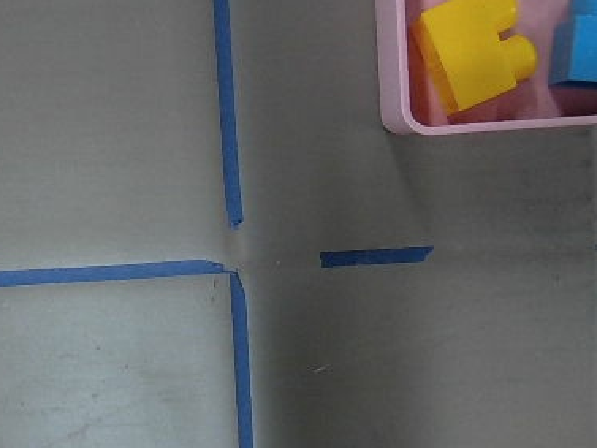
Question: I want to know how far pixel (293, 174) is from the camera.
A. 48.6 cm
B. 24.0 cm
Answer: A

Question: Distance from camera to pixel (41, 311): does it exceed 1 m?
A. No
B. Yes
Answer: A

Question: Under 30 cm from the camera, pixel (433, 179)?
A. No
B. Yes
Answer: A

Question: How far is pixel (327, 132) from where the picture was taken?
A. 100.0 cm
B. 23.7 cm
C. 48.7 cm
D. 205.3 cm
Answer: C

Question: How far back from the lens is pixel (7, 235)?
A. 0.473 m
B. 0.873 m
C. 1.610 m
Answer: A

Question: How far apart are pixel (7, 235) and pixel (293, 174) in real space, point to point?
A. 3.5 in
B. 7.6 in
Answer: B

